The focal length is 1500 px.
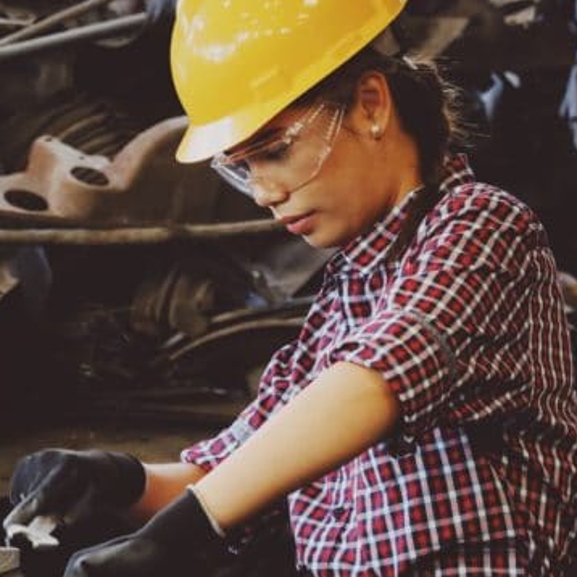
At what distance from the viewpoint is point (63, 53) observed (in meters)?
3.83

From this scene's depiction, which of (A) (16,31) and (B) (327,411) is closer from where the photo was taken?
(B) (327,411)

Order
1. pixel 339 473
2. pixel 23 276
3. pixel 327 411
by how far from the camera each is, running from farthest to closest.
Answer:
1. pixel 23 276
2. pixel 339 473
3. pixel 327 411

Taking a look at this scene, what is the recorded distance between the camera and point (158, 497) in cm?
197

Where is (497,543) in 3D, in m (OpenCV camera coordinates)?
(0.23, 0.29, 1.67)

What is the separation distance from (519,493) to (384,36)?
60 centimetres

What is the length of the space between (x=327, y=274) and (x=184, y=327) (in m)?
1.66

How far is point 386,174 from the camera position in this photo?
1.82 metres

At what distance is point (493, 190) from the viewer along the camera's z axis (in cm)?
174

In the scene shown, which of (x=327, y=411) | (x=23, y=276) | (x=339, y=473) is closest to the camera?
(x=327, y=411)

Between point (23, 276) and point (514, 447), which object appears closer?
point (514, 447)

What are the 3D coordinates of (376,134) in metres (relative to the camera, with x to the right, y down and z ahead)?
(0.10, -0.18, 1.81)

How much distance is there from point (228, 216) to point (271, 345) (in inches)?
12.8

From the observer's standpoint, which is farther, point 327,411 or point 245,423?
point 245,423

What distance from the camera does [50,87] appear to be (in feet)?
12.5

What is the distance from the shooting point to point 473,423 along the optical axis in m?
1.66

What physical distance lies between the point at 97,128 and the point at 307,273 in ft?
2.15

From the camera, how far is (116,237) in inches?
134

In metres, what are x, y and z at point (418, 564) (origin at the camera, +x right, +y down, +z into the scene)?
(0.15, 0.31, 1.67)

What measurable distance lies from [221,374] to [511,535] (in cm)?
204

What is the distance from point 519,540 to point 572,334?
259 centimetres

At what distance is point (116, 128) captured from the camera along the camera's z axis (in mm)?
3829

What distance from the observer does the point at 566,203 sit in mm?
4334
